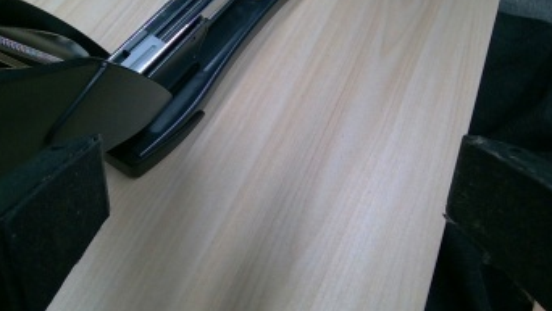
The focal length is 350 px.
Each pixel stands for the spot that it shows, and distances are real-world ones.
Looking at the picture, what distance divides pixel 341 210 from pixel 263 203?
41 mm

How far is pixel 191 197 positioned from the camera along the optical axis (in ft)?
0.58

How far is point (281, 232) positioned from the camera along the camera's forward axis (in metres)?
0.18

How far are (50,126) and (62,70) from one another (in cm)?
1.6

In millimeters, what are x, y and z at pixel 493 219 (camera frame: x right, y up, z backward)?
(49, -15, -82)

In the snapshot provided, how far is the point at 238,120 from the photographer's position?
196 millimetres

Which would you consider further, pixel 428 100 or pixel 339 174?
pixel 428 100

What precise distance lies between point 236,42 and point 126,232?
119 millimetres

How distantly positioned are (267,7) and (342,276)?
6.25 inches

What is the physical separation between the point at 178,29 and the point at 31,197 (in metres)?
0.12

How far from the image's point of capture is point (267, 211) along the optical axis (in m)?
0.18

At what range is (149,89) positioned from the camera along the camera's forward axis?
0.13 m

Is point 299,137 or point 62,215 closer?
point 62,215

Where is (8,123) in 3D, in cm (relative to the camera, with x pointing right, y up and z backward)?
(-6.6, 0.8, -8.2)

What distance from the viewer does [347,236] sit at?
0.601ft

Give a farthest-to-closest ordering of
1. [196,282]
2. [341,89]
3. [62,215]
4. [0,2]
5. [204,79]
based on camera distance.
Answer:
1. [341,89]
2. [204,79]
3. [196,282]
4. [0,2]
5. [62,215]

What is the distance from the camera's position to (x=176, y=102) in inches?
7.06

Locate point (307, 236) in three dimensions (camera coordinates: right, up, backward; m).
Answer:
(0.016, -0.041, -0.179)

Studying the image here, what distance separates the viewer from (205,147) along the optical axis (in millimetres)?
187

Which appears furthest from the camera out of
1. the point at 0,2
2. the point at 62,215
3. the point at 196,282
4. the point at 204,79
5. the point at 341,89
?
the point at 341,89

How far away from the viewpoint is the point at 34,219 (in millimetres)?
59

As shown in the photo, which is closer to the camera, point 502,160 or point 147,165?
point 502,160

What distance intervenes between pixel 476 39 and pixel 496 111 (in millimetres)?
57
